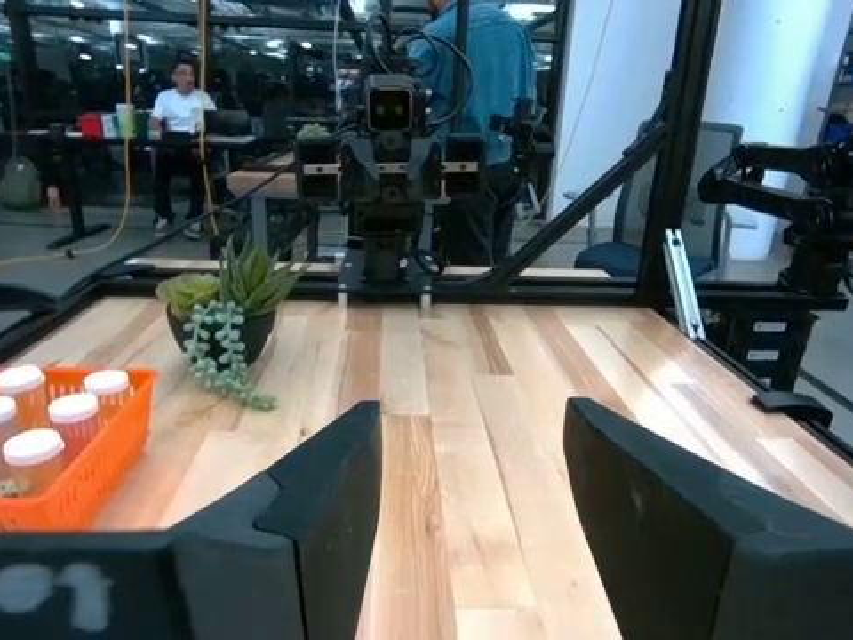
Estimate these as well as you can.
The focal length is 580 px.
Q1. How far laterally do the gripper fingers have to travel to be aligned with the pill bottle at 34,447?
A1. left: 9 in

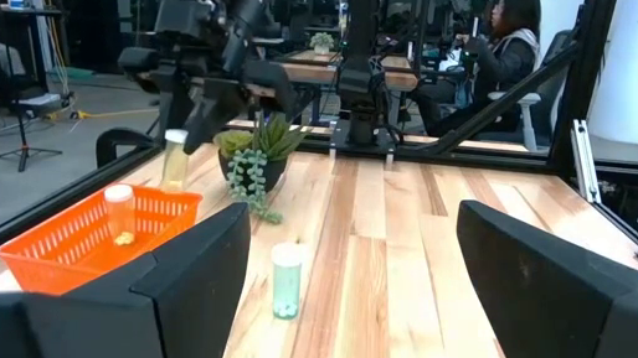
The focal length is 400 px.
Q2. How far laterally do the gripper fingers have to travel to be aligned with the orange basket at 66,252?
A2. left: 10 in

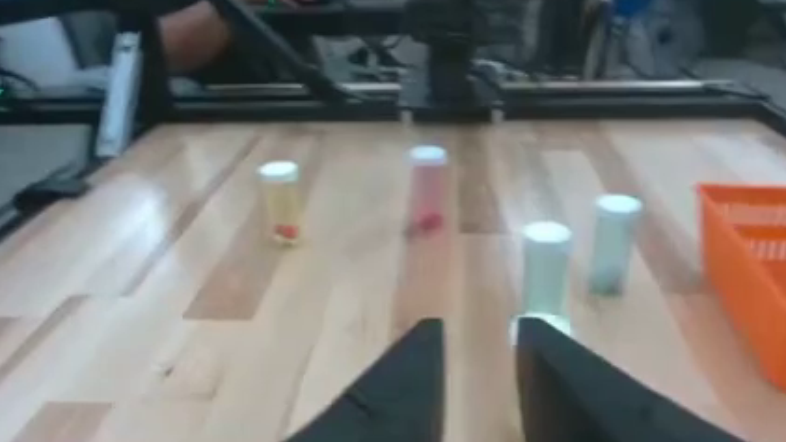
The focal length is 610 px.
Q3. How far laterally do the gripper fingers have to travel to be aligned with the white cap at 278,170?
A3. left: 5 in

